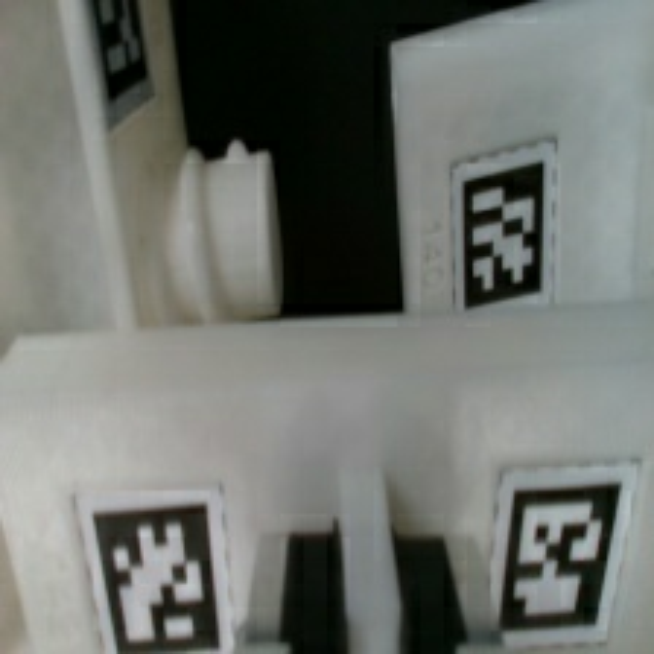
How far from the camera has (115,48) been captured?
8.3cm

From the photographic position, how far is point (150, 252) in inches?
3.48

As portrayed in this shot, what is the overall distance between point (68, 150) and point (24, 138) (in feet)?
0.04

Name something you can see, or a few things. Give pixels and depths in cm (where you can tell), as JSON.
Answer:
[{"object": "round white peg", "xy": [223, 226], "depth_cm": 9.1}, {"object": "insert panel", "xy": [357, 483]}]

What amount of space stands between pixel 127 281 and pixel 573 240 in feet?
0.34

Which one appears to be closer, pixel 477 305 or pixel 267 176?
pixel 267 176

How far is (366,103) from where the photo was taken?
12.1 cm

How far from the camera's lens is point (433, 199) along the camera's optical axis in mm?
115

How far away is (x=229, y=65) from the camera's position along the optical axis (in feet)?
0.39

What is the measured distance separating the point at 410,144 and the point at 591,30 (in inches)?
1.74

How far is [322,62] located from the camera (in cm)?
11.9

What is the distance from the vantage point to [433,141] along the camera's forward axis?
0.11m

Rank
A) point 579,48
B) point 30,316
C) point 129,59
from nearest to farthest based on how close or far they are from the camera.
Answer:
point 129,59 → point 579,48 → point 30,316

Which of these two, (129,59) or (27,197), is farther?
(27,197)

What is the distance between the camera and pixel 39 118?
120mm

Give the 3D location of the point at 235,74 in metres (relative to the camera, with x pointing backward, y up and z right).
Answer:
(-0.119, 0.036, -0.025)

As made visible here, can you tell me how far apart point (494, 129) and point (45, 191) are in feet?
0.39

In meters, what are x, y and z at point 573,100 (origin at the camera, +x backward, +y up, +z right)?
(-0.111, 0.030, 0.058)
